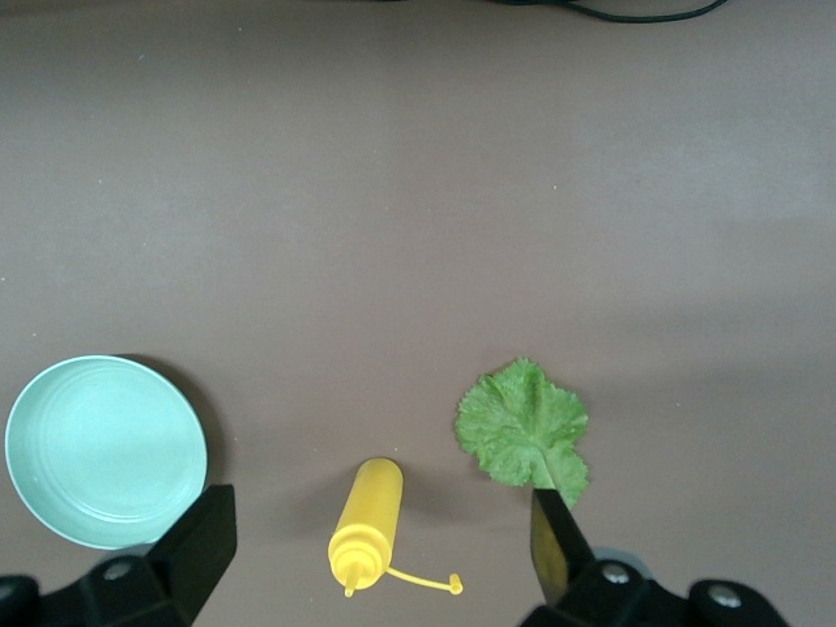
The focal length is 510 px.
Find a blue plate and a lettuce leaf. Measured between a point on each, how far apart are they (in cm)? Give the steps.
Blue plate: pixel (106, 444), depth ~ 51.1 cm
Lettuce leaf: pixel (520, 423), depth ~ 49.0 cm
Difference in the image plane ~ 41.8 cm
Depth difference = 51.1 - 49.0 = 2.1 cm
Total distance = sqrt(difference in the image plane**2 + depth difference**2) = sqrt(41.8**2 + 2.1**2) = 41.9 cm
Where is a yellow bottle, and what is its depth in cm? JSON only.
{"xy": [361, 545], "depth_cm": 36.4}
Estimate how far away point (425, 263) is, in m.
0.485
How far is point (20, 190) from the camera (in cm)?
48.8
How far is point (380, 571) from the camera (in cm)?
36.6
